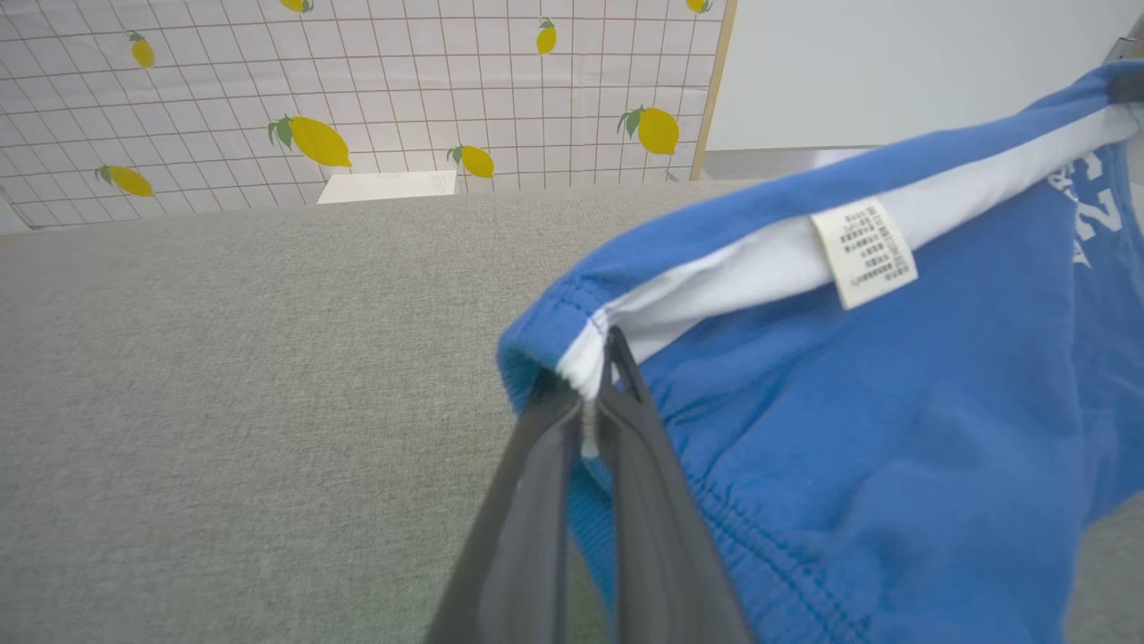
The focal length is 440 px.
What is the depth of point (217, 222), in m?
0.291
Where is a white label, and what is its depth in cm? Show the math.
Pixel: (868, 251)
Opposite edges: (849, 204), (882, 294)
Size in the image = sqrt((882 - 849)**2 + (294 - 204)**2) = 96 px
Real size ~ 2.9 cm
Depth = focal length * real size / size in the image = 440 * 2.9 / 96 = 13.3 cm
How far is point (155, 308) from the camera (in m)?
0.223
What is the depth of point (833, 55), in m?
0.921
